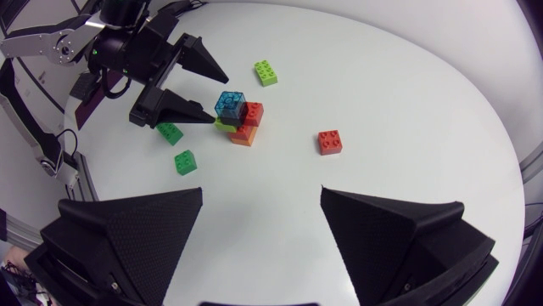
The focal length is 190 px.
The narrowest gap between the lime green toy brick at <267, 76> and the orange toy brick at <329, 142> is 15 centimeters.
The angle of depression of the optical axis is 62 deg.
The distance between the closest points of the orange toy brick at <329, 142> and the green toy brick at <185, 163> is 20 centimeters.
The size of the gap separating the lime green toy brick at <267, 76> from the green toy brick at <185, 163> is 19 centimeters.
